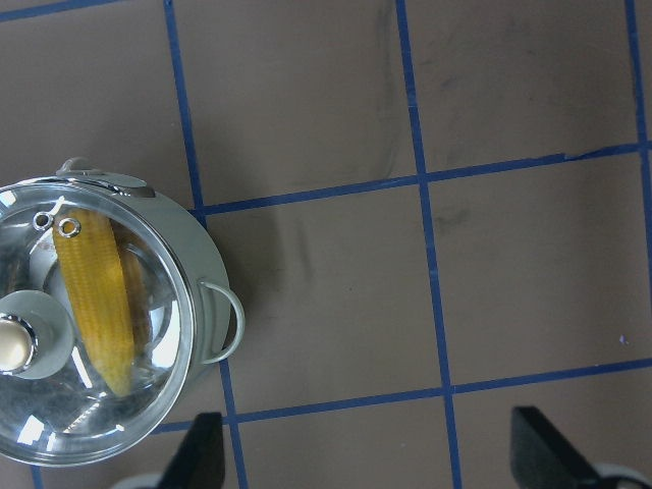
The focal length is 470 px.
**Could you estimate how far point x=467, y=380 is from the camera? (Unit: centimeters) Roughly is fine. Answer in a sentence.**
I'd estimate 52 centimeters.

**Please identify which of point x=105, y=206 and point x=377, y=108 is nearest the camera. Answer in a sentence.**
The closer one is point x=105, y=206.

**Is point x=395, y=314 less than 40 centimeters from the camera? True or false?**
false

**Quick one: depth of point x=75, y=121? (Unit: centimeters) Roughly is fine. Tell me briefly.**
Approximately 51 centimeters.

**What depth does the camera see point x=84, y=469 at? (Unit: centimeters) Roughly is fine. Answer in a sentence.**
Its depth is about 54 centimeters.

**Estimate the distance that separates point x=311, y=168 and point x=105, y=206. (Unit: centimeters) Roughly is fine. Tell me briefly.**
Somewhere around 21 centimeters.

**Is the camera more than 78 centimeters away from point x=311, y=168? True or false?**
false

